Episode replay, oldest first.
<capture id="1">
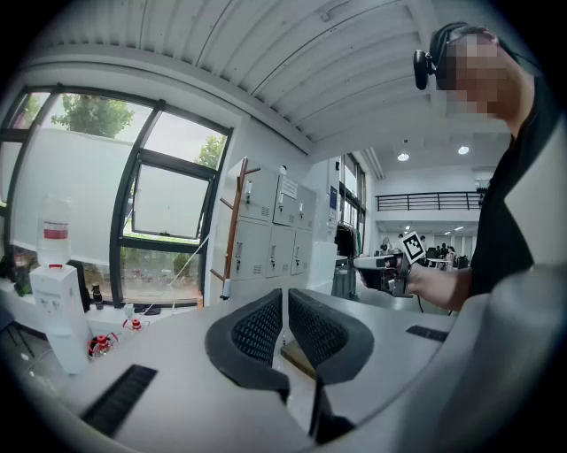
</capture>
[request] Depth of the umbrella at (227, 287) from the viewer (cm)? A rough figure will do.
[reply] 64 cm
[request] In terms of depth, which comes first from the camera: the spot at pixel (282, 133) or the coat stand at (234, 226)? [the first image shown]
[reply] the coat stand at (234, 226)
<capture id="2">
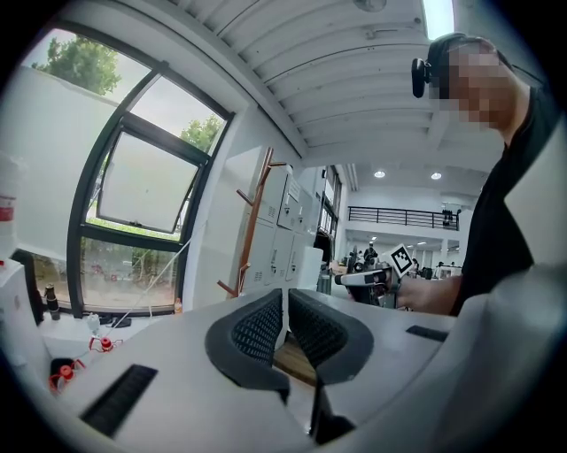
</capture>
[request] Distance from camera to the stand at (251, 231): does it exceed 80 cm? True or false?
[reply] false
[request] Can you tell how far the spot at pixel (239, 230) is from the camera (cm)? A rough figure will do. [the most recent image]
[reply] 73 cm
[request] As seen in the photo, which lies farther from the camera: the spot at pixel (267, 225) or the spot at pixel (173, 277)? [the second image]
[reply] the spot at pixel (173, 277)
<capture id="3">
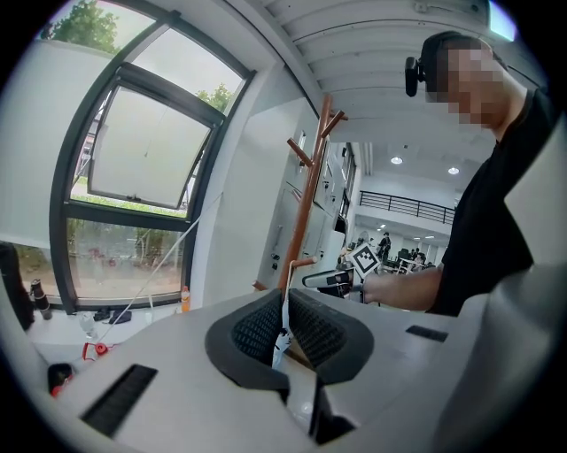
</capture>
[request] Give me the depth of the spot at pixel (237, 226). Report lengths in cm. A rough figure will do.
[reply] 63 cm
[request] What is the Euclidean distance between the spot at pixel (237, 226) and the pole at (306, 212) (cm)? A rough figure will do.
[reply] 39 cm
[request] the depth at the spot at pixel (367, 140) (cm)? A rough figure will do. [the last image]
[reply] 147 cm
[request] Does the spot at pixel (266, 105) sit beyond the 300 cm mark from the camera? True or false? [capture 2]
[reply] false
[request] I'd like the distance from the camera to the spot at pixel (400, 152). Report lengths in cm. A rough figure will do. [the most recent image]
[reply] 413 cm
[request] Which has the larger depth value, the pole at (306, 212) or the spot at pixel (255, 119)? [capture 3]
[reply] the spot at pixel (255, 119)
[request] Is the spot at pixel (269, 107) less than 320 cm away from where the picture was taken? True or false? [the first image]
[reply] true
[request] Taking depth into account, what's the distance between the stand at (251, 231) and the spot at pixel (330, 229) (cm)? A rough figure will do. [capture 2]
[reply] 504 cm
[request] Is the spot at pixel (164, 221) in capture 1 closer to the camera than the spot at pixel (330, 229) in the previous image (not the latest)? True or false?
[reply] true
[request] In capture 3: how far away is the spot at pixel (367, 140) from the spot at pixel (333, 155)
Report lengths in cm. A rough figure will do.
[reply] 116 cm
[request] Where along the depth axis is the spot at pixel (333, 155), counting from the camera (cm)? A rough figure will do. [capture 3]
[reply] 90 cm
